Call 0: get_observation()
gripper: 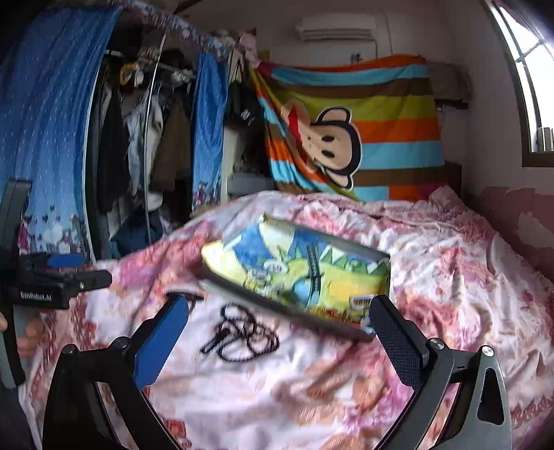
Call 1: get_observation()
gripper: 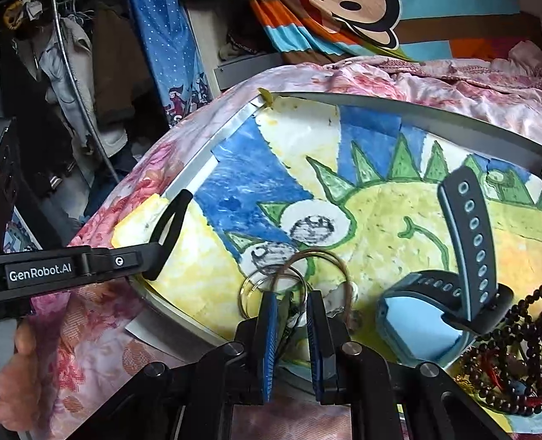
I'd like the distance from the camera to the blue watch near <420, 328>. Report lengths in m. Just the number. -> 0.11
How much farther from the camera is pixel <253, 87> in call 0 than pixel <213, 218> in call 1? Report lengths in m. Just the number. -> 1.24
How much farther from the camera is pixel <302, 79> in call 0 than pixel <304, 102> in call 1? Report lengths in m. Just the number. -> 1.23
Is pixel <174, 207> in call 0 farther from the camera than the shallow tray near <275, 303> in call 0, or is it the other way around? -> pixel <174, 207> in call 0
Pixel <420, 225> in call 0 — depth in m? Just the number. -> 1.04
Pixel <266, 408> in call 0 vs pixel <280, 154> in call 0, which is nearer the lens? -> pixel <266, 408> in call 0
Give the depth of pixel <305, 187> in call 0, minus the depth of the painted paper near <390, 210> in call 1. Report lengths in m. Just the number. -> 1.30
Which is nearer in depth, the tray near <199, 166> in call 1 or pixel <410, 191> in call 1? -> pixel <410, 191> in call 1
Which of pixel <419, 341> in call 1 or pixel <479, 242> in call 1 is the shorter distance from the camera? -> pixel <479, 242> in call 1
